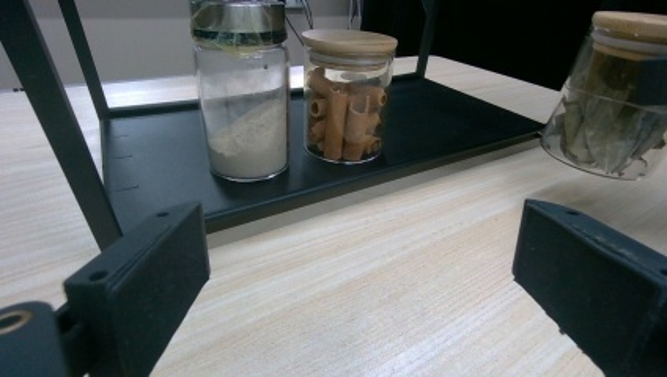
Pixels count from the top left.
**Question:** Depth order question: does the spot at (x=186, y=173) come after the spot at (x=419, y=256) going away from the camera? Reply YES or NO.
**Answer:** YES.

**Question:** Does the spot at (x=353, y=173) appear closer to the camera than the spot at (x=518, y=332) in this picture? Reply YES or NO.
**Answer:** NO.

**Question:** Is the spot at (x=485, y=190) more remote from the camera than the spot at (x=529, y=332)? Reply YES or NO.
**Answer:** YES.

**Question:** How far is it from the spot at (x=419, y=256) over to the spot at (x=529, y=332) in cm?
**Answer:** 6.8

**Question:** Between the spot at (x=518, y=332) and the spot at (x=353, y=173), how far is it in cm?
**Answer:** 15.8

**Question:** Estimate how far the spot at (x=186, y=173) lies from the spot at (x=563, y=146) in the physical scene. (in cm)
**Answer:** 28.4

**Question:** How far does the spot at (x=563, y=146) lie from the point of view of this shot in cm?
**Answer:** 25.0

